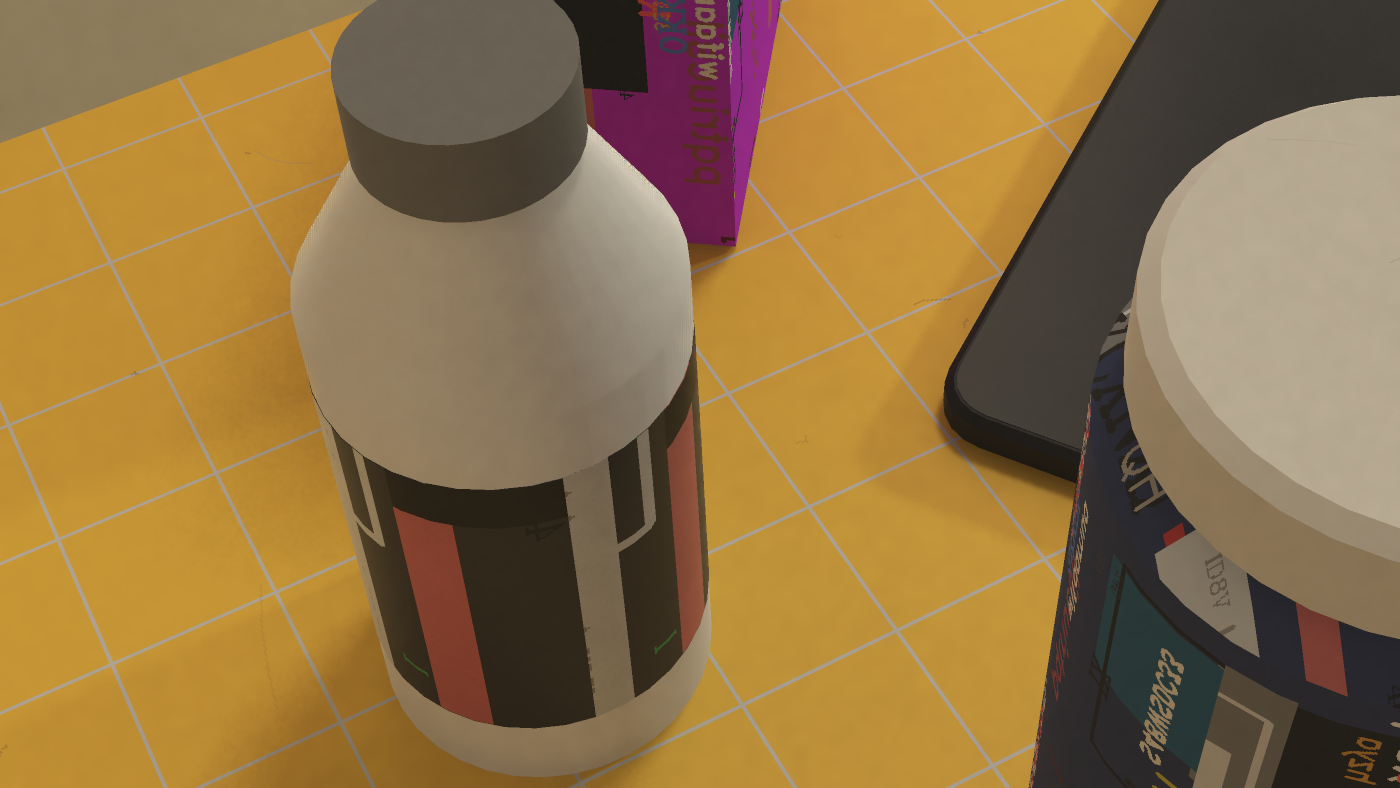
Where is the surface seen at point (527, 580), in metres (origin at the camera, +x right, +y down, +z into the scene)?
(-0.024, 0.026, 0.308)

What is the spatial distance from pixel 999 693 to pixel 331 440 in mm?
118

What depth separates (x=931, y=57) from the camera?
45.0cm

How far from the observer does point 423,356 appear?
279mm

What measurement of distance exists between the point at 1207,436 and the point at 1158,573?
1.9cm

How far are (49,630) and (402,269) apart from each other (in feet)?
0.428

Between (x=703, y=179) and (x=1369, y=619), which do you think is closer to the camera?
(x=1369, y=619)

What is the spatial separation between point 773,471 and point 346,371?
117 mm

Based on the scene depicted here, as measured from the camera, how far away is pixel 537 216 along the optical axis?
0.274 meters

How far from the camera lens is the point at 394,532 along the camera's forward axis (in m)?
0.307

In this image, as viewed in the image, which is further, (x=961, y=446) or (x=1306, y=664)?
(x=961, y=446)

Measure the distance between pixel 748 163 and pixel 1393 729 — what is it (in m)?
0.241

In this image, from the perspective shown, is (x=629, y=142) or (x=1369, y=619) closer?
(x=1369, y=619)

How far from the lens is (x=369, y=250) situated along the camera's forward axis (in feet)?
0.912

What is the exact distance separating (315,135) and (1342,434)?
0.284 m

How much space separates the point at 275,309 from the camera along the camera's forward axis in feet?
1.357

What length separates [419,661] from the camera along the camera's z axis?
0.334 m

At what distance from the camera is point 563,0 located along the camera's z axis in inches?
14.85

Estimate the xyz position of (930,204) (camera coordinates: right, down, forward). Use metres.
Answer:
(0.044, -0.036, 0.425)

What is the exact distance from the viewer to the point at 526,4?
0.274m

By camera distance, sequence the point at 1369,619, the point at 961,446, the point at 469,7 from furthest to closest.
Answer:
the point at 961,446 > the point at 469,7 > the point at 1369,619

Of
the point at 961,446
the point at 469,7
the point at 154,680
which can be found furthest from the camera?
the point at 961,446

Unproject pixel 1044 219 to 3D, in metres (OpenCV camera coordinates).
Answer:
(0.063, -0.032, 0.410)
